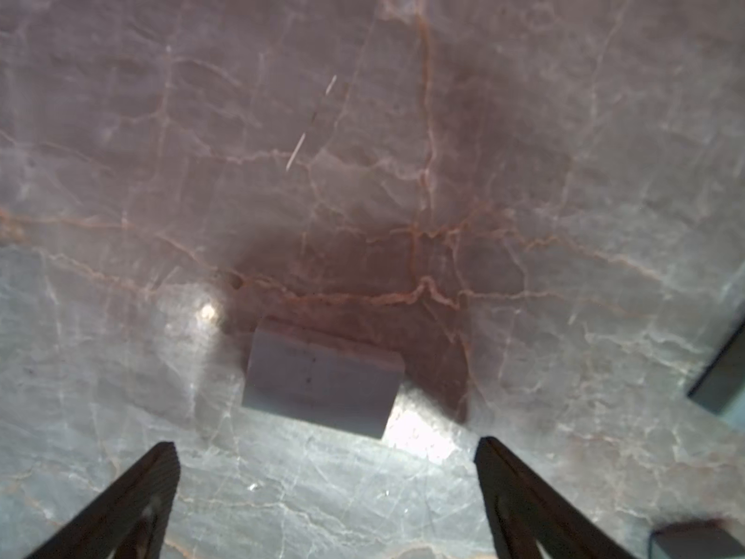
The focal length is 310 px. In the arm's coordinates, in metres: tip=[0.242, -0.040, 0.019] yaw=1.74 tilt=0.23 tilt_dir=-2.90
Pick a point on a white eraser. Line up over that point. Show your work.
White eraser: pixel (320, 382)
Going straight down, the gripper lands at: (327, 427)
Gap right in the image ≈ -0.001 m
Gap up in the image ≈ 0.022 m
Image right, in the arm's axes = (cos(yaw), sin(yaw)) = (cos(1.74), sin(1.74)) = (-0.168, 0.986)
Image up, in the arm's axes = (-sin(yaw), cos(yaw)) = (-0.986, -0.168)
Move = gap right * image right + gap up * image up = -0.001 * (-0.168, 0.986) + 0.022 * (-0.986, -0.168) = (-0.022, -0.005) m
Goal = tip + move = (0.242, -0.040) + (-0.022, -0.005) = (0.220, -0.045) m
Length of the move = sqrt((-0.022)^2 + (-0.005)^2) = 0.023 m
Already lined up (within 0.02 m)? 0.023 >= 0.02, so no
